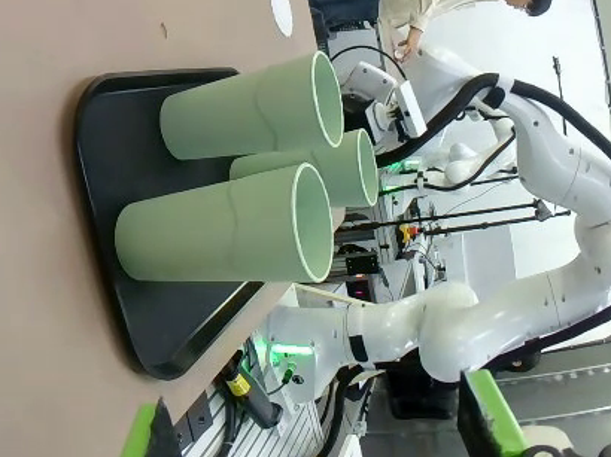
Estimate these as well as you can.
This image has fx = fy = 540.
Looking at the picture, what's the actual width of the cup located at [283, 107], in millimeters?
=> 67 mm
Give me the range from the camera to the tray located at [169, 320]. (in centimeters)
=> 46.0 cm
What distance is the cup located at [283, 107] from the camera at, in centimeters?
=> 42.2 cm
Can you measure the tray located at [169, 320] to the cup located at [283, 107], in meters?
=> 0.213 m
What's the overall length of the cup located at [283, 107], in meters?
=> 0.164 m
